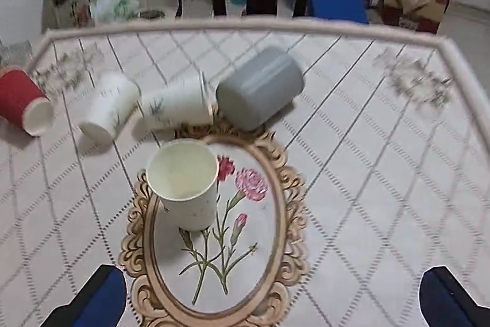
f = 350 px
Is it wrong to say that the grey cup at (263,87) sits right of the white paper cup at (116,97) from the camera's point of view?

no

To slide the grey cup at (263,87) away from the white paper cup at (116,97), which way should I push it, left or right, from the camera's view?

right

